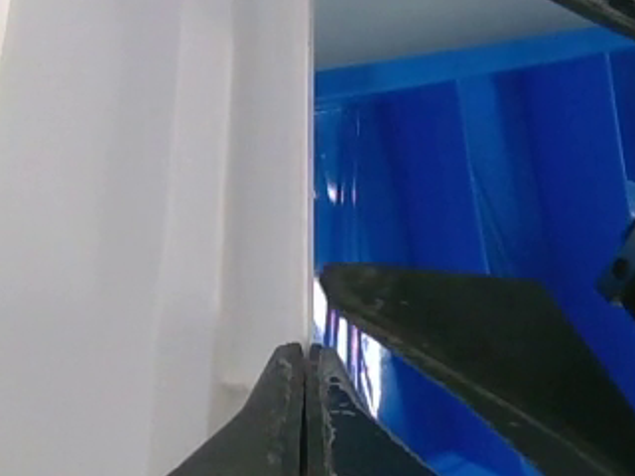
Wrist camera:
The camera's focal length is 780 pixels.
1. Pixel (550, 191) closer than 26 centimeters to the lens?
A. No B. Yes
A
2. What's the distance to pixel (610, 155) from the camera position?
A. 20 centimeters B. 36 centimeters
B
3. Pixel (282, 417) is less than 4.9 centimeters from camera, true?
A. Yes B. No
B
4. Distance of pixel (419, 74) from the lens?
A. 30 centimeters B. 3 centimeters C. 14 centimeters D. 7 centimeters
A
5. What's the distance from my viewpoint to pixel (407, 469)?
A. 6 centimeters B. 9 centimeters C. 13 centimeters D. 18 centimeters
B
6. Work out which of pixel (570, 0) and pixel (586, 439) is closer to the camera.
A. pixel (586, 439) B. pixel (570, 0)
B
